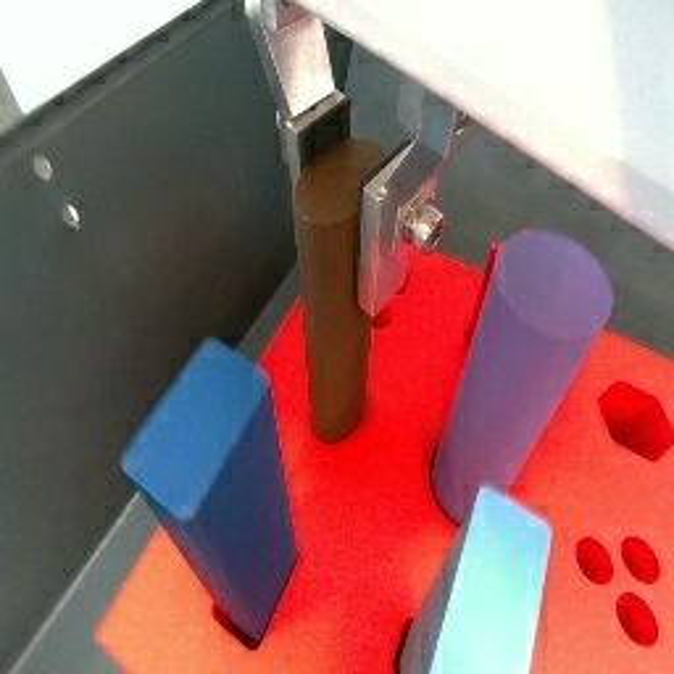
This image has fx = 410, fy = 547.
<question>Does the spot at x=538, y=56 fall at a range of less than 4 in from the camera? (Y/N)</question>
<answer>Y</answer>
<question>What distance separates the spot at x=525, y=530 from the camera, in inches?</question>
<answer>Around 3.4 in.</answer>
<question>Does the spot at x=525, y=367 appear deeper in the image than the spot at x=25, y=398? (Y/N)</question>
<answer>N</answer>
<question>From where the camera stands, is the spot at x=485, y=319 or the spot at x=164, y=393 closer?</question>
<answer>The spot at x=485, y=319 is nearer.</answer>
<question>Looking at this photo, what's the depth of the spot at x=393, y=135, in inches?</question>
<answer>Roughly 13.1 in from the viewpoint.</answer>
